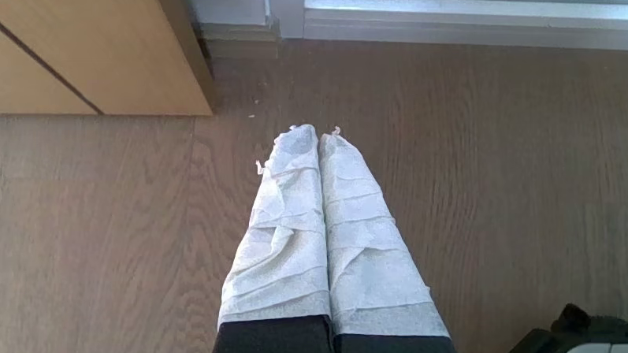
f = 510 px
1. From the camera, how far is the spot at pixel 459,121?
Somewhere near 0.724 meters.
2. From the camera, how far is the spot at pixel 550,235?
Somewhere near 0.702 meters.
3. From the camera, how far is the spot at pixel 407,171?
Somewhere near 0.708 meters.
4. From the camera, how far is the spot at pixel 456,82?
Somewhere near 0.735 meters.
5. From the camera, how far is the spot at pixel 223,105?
Somewhere near 0.706 meters.
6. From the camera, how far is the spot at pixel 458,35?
Somewhere near 0.725 meters.
